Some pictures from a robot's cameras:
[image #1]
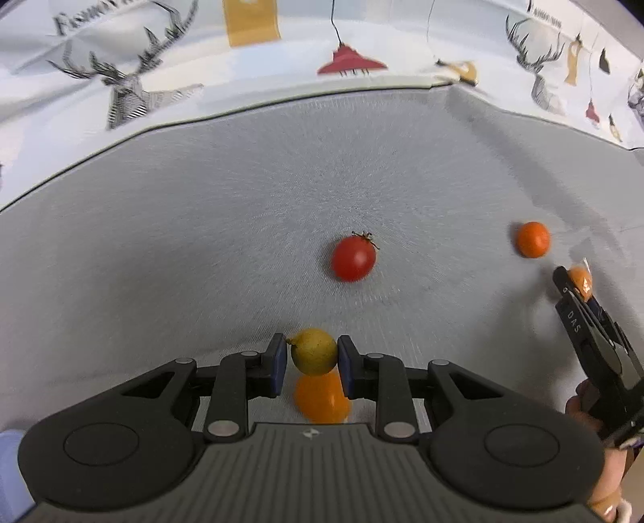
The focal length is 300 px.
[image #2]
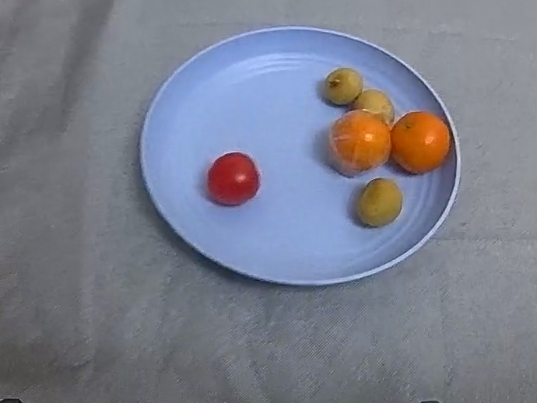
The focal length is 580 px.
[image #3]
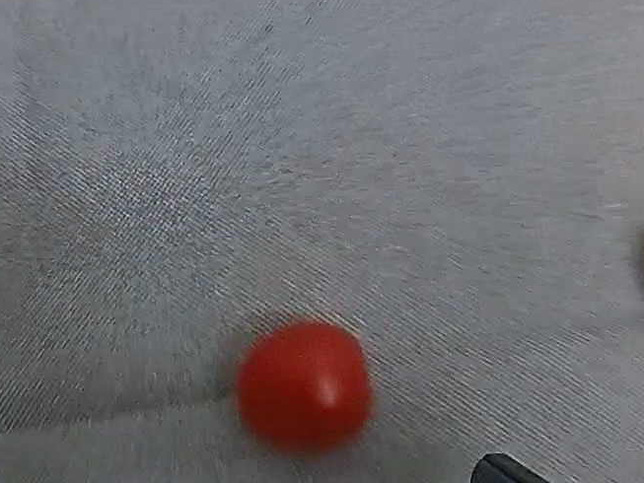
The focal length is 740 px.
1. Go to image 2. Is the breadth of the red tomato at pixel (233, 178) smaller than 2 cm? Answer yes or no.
No
